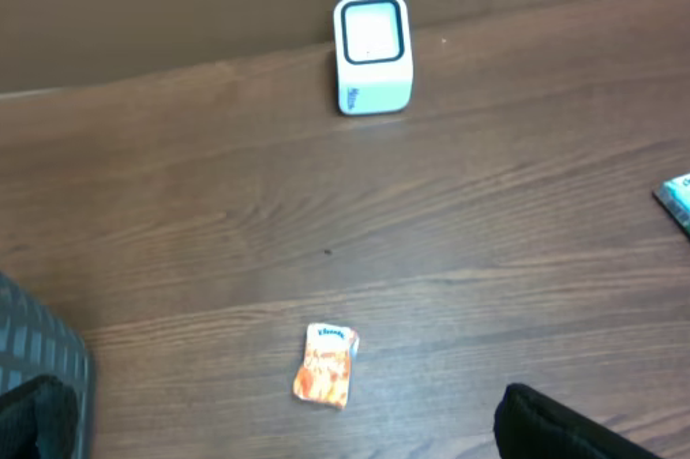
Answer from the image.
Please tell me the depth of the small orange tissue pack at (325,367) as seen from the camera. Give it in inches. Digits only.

17

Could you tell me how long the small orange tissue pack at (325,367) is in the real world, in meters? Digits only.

0.07

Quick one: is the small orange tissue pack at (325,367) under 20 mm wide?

no

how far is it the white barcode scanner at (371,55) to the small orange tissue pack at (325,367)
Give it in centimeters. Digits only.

37

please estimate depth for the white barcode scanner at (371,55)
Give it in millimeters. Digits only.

531

